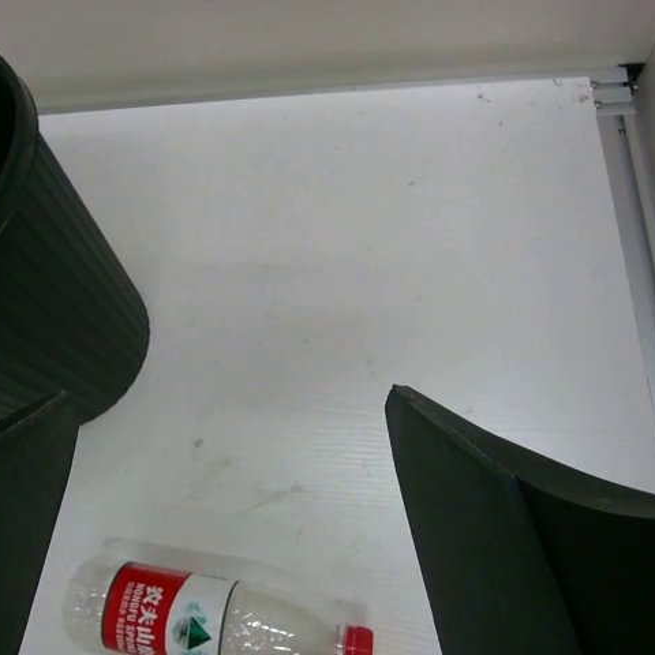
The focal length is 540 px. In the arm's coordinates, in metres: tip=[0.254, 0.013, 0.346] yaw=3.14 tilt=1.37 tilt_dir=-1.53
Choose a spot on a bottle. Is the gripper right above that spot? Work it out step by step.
Bottle: at (133, 607)
Going straight down, the gripper lands at: (324, 541)
Gap right in the image ≈ -0.135 m
Gap up in the image ≈ -0.047 m
Image right, in the arm's axes = (cos(yaw), sin(yaw)) = (cos(3.14), sin(3.14)) = (-1.000, 0.002)
Image up, in the arm's axes = (-sin(yaw), cos(yaw)) = (-0.002, -1.000)
Move = gap right · image right + gap up · image up = -0.135 · (-1.000, 0.002) + (-0.047) · (-0.002, -1.000) = (0.135, 0.047) m
Goal = tip + move = (0.254, 0.013) + (0.135, 0.047) = (0.389, 0.060) m
Distance to move = √(0.135² + 0.047²) = 0.143 m
Lined up (within 0.02 m)? 0.143 ≥ 0.02, so no
